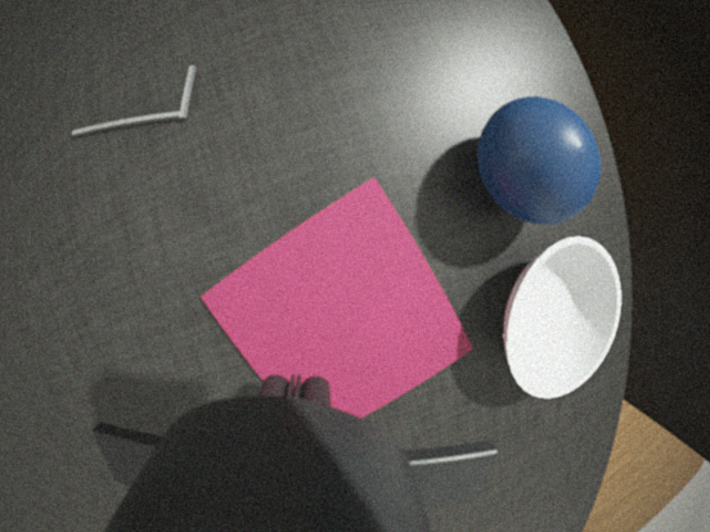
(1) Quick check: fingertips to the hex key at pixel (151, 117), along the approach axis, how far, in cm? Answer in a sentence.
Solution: In the pointing direction, the distance still to close between the jaws and the hex key at pixel (151, 117) is 3.0 centimetres.
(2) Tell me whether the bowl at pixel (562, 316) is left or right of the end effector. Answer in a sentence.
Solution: To reach the bowl at pixel (562, 316), the hand has to go right.
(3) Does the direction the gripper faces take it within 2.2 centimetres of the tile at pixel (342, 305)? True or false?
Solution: False
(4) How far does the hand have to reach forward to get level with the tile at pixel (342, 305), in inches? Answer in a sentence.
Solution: The forward offset of the tile at pixel (342, 305) from the gripper's fingertips along the gripper's pointing direction is 1.0 inches.
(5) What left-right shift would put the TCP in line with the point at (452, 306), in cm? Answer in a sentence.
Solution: Relative to the jaws, the side-to-side position of the point at (452, 306) is 7.5 centimetres right.
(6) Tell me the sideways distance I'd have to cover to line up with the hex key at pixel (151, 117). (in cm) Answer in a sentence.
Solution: Laterally, the hex key at pixel (151, 117) lies away from the gripper tips by 7.6 centimetres left.
